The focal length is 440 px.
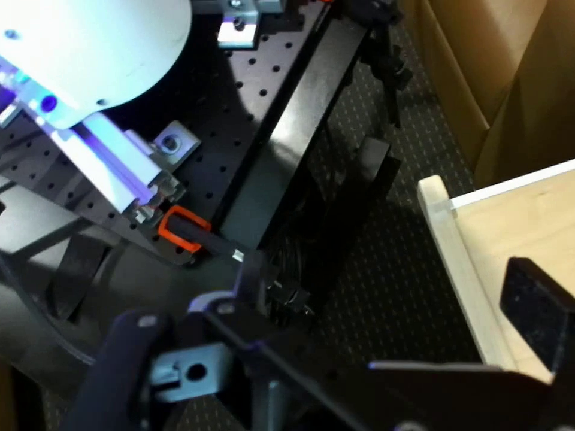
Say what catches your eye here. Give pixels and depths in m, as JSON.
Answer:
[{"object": "shelf", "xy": [571, 210], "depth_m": 0.333}]

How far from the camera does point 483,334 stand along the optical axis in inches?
12.85

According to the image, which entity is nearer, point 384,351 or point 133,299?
point 133,299

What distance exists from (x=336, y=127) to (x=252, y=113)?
853mm

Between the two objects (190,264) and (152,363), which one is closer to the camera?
(152,363)

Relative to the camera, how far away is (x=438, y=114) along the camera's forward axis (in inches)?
44.31

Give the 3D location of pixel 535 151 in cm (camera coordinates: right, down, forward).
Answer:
(36.6, -9.5, 63.5)

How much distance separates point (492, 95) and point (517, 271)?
65.4 centimetres

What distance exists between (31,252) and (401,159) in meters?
0.908

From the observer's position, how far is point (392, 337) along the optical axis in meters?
1.015

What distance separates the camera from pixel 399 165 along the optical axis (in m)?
1.111

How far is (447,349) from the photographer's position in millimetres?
977

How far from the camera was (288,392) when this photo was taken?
8.8 centimetres

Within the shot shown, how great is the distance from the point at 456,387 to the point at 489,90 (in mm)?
738

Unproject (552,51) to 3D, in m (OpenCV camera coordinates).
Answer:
(0.293, -0.181, 0.474)

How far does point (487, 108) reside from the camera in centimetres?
73.7

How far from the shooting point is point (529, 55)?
0.527m

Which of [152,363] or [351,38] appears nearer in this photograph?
[152,363]
